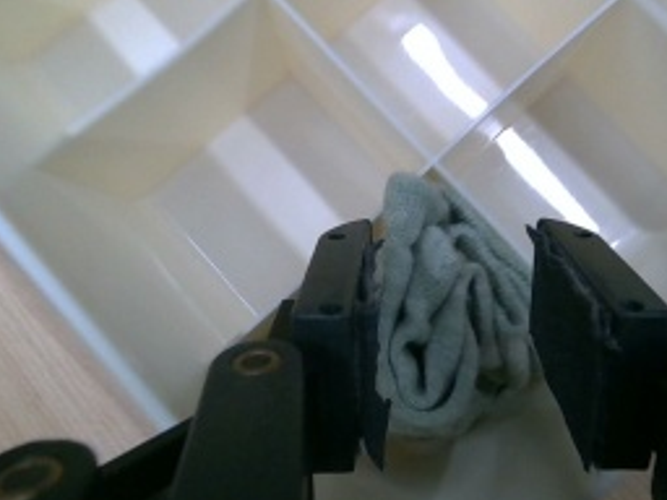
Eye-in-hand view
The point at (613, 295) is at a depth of 7cm.
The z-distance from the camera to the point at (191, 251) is 17cm.
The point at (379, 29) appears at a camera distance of 17cm.
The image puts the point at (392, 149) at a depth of 15cm.
